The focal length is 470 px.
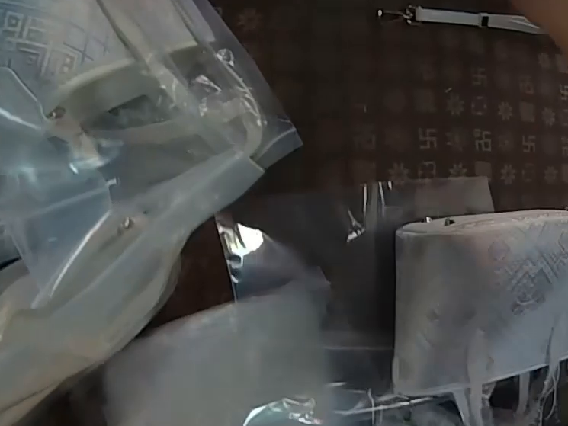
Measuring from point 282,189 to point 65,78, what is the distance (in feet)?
0.754

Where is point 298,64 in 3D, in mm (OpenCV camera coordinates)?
(12, -127, 386)

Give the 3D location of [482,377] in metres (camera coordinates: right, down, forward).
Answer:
(0.163, 0.135, 0.344)

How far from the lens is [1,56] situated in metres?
0.165

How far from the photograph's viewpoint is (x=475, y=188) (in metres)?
0.422

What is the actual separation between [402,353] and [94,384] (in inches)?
9.93

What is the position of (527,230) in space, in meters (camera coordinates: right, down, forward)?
(0.189, 0.014, 0.330)

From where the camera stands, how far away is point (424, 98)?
1.357ft

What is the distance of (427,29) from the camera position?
40.7cm

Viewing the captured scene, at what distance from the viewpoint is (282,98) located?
386mm

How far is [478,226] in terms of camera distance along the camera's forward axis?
33.1cm

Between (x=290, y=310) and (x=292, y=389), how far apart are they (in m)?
0.066

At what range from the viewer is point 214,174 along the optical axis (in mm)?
188

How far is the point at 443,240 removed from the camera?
0.327 meters

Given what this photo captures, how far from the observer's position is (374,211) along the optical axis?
0.395m
